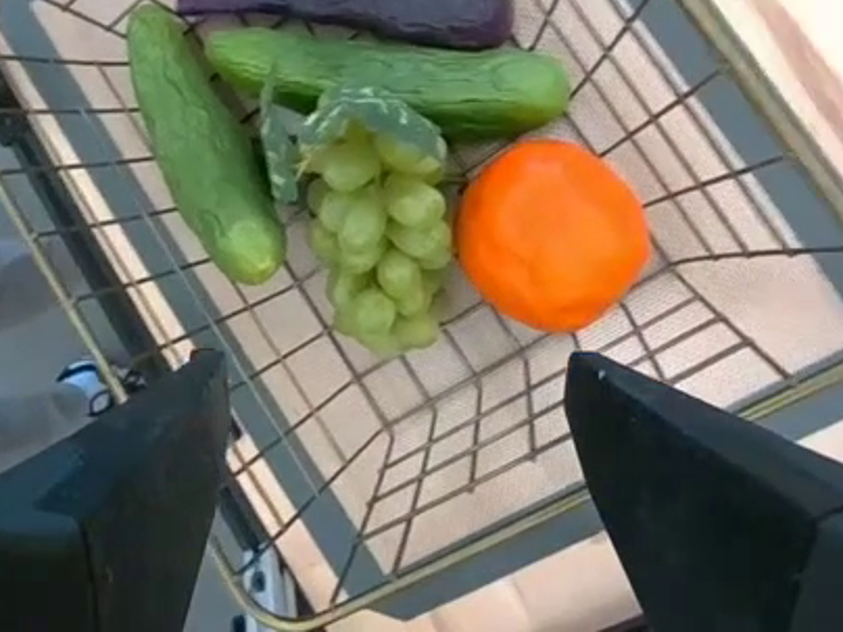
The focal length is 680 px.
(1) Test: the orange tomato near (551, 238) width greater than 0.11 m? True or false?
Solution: false
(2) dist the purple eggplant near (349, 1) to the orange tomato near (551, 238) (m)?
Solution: 0.14
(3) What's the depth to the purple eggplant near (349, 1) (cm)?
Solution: 29
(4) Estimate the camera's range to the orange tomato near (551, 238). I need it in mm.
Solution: 246
